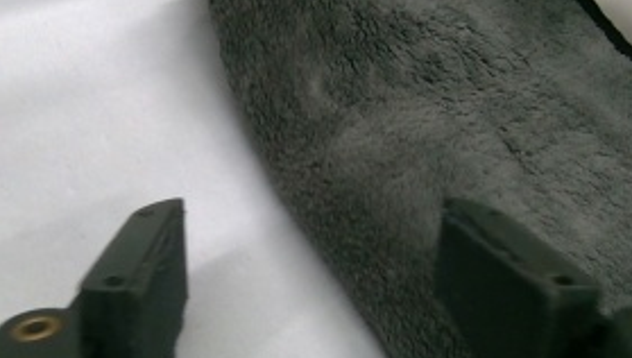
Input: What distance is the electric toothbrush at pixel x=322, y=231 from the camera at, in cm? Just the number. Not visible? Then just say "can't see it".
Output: can't see it
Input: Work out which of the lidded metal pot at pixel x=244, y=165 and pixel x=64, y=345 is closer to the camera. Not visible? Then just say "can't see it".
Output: can't see it
